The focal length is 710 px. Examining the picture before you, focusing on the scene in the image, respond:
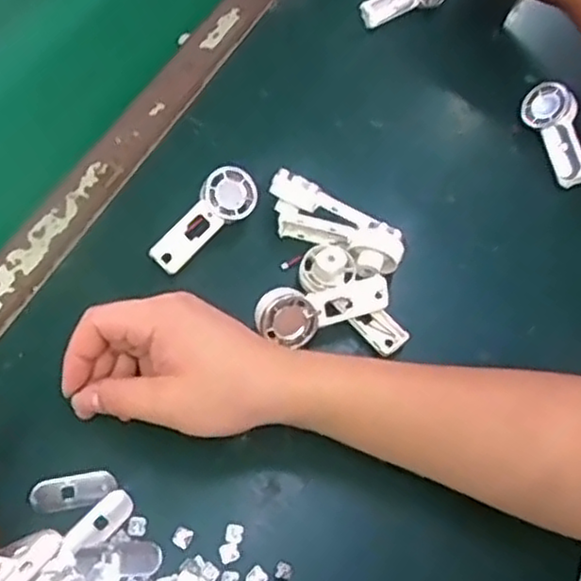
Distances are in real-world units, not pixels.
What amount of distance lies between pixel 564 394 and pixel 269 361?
172mm

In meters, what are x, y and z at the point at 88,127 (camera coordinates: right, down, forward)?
(-0.189, -0.152, 0.653)

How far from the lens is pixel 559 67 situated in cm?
66.1

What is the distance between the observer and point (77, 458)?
43.7 centimetres

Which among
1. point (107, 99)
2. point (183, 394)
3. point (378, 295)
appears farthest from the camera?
point (107, 99)

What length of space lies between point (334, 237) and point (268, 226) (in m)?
0.052

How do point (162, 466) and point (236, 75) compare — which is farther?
point (236, 75)

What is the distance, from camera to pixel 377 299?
0.501 metres

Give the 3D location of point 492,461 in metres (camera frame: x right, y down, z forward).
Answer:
(0.117, 0.099, 0.419)

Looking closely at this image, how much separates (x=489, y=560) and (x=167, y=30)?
1.675 feet

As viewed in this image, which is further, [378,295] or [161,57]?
[161,57]

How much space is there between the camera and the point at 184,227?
1.670 feet

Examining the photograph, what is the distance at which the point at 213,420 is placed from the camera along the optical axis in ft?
1.362

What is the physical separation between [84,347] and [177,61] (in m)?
0.315

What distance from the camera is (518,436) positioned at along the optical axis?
413mm

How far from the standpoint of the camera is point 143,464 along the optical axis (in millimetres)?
440

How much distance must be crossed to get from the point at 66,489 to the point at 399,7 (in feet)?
1.619

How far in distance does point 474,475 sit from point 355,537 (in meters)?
0.081

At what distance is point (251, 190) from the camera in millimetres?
527

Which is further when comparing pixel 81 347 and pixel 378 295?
pixel 378 295

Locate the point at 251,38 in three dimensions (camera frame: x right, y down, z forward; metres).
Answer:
(-0.036, -0.232, 0.652)

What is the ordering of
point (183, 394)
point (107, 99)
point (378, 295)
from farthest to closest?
point (107, 99), point (378, 295), point (183, 394)

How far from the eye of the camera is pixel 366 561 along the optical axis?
0.429 meters
